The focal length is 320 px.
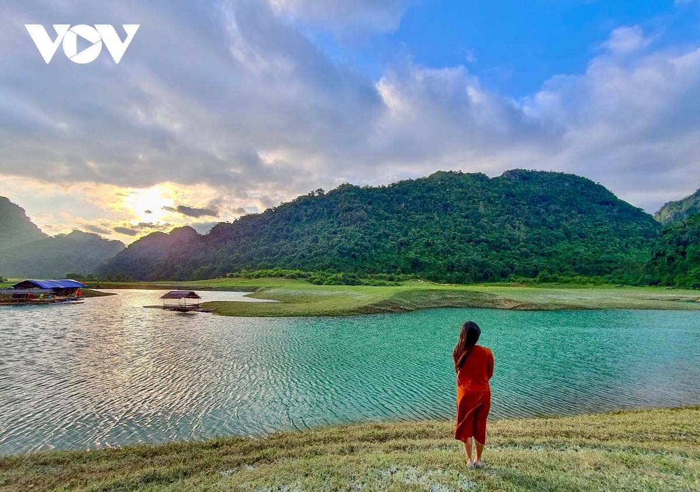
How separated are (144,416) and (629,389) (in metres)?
22.0

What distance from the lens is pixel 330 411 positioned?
1269 cm

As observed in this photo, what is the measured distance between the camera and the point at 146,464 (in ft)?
26.6

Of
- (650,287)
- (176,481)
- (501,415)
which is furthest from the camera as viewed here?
(650,287)

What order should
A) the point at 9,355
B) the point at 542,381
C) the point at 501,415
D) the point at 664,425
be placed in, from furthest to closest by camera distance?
the point at 9,355
the point at 542,381
the point at 501,415
the point at 664,425

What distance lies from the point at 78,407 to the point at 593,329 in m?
41.3

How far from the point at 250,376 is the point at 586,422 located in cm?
1475

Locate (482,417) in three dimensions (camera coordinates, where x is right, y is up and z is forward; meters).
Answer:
(2.81, -3.63, 6.69)

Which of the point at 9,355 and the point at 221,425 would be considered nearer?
the point at 221,425

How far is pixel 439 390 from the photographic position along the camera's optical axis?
15.1 meters

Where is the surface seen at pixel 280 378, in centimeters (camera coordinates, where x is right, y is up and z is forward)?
(-370, -701, 1675)

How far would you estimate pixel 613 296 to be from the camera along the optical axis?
58.7 metres

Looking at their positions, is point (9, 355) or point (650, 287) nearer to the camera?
point (9, 355)

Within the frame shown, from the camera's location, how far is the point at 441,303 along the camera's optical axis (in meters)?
49.2

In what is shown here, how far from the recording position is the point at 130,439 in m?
10.1

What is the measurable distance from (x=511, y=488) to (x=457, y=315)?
1482 inches

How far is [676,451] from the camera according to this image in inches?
304

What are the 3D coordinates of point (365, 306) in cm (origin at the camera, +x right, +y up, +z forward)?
(208, -814, 4253)

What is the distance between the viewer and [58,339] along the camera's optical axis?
24.5 meters

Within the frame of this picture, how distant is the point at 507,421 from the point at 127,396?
15.5 m

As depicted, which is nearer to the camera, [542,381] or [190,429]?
[190,429]

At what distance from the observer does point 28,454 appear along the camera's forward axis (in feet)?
28.8

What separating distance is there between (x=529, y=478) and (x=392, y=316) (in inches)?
1325
